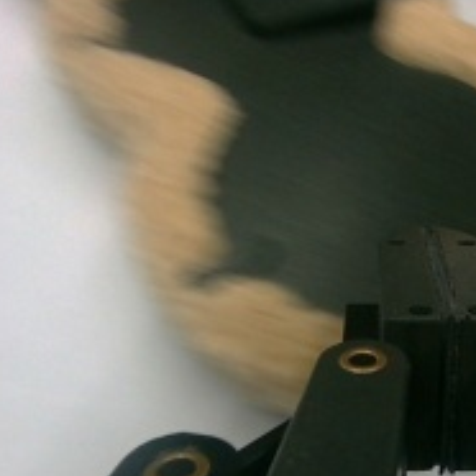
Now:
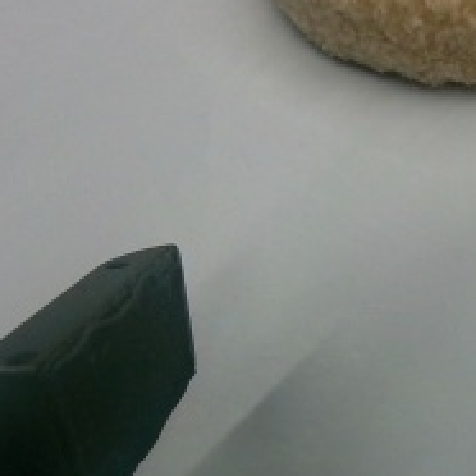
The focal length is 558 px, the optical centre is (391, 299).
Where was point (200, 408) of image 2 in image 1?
out of view
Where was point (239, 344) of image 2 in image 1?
out of view
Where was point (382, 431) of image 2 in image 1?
out of view
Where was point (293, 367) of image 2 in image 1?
out of view
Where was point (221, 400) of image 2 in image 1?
out of view
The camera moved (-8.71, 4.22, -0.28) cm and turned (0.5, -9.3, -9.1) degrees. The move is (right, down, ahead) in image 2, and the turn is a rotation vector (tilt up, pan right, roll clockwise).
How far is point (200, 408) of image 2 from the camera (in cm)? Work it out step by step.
Match in image 1: out of view, so can't triangulate
Depth by eye: about 11.0 cm
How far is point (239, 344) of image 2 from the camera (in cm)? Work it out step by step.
Match in image 1: out of view, so can't triangulate
Depth by eye: about 11.7 cm
